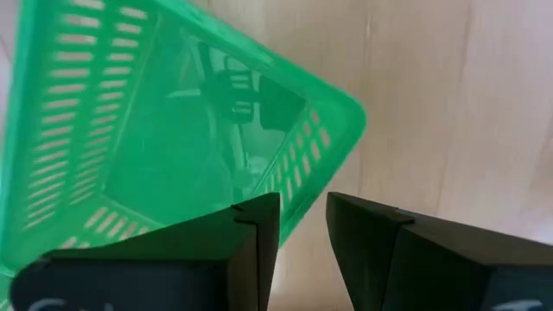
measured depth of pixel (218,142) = 17.1 cm.
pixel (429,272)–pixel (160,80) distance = 16.0 cm.
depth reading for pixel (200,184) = 18.3 cm.
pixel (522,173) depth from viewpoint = 14.2 cm.
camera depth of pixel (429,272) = 5.1 cm.
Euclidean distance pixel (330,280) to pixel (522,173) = 12.3 cm.
